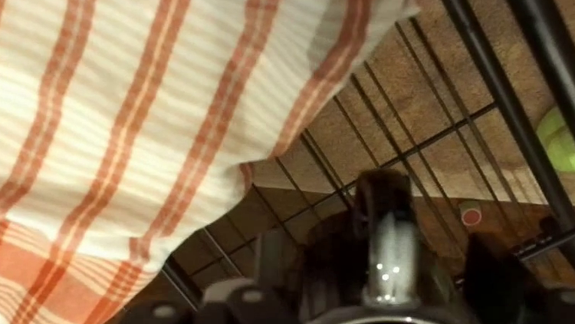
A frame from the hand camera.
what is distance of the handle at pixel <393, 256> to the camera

14.4 cm.

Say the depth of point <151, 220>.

22.9 cm.

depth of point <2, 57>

20.6 cm.

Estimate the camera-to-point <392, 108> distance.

53.1 cm.

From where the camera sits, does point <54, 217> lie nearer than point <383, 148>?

Yes.

